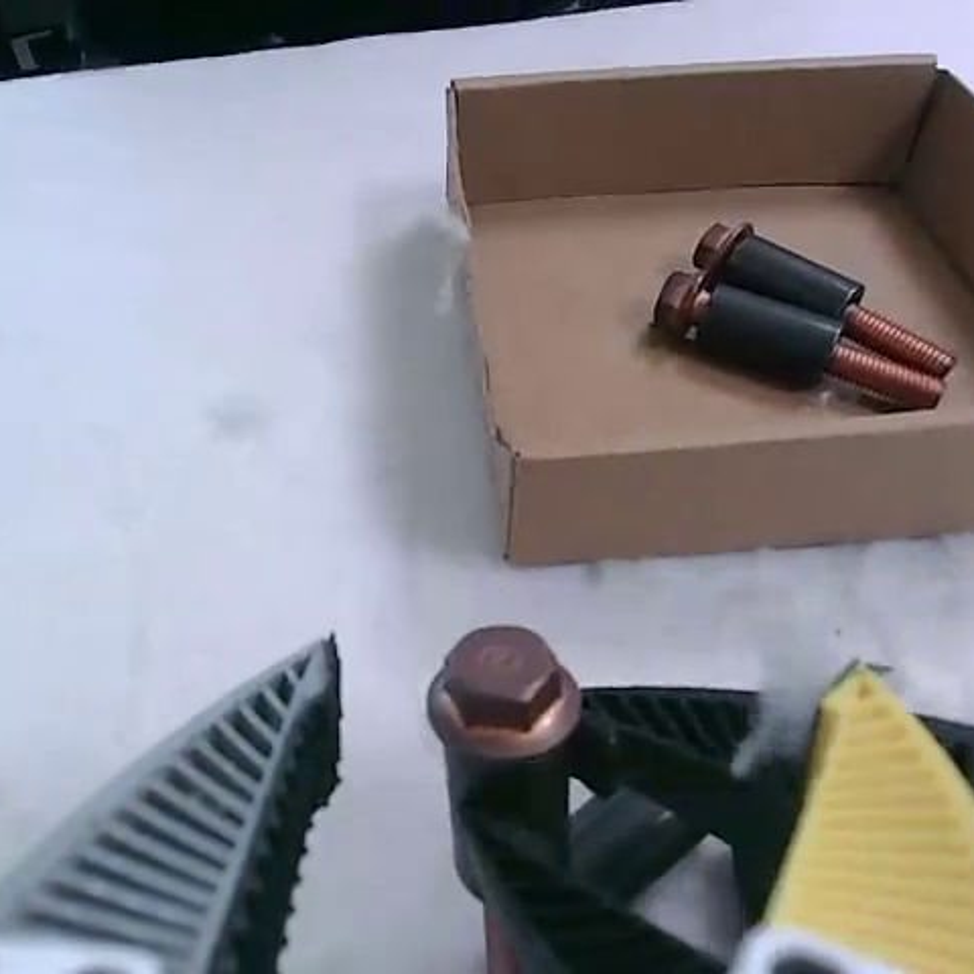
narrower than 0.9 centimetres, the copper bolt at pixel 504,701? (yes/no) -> no
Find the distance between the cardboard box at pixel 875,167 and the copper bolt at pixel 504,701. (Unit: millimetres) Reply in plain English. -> The actual distance between the cardboard box at pixel 875,167 and the copper bolt at pixel 504,701 is close to 256 millimetres.
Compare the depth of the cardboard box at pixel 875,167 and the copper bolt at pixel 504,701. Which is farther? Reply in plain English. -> Seen from the camera, of the cardboard box at pixel 875,167 and the copper bolt at pixel 504,701 the further one is the cardboard box.
